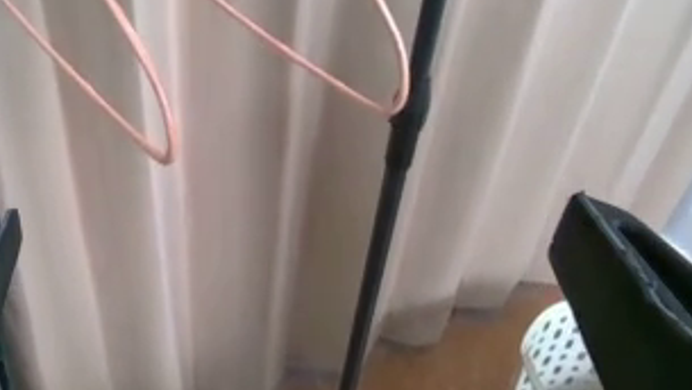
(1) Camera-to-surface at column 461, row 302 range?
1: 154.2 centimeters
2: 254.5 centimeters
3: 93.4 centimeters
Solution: 1
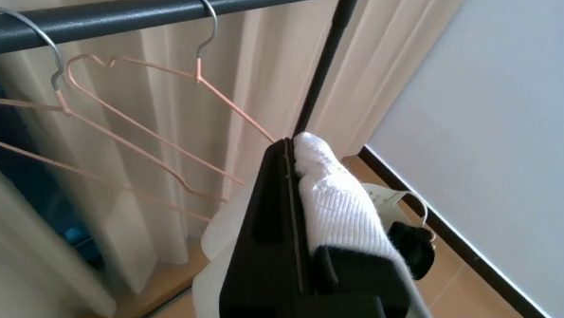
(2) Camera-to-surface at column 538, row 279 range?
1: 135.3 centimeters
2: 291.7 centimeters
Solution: 1
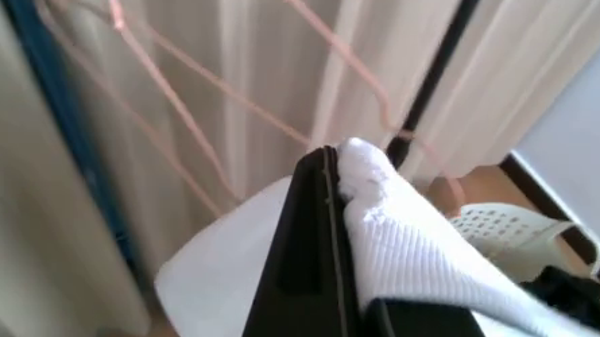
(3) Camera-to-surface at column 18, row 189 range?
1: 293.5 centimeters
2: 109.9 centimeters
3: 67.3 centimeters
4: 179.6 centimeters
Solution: 3
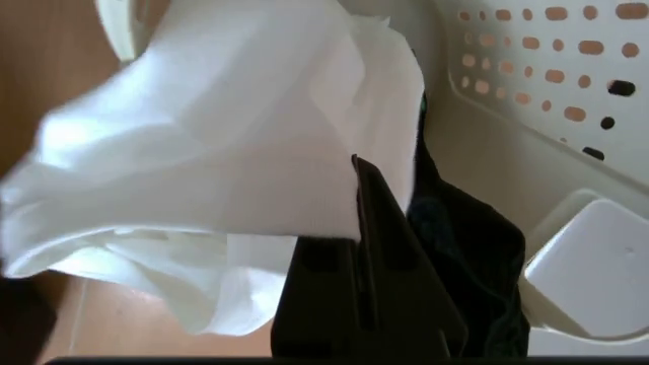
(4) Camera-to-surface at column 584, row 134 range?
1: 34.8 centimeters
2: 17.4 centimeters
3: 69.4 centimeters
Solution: 1
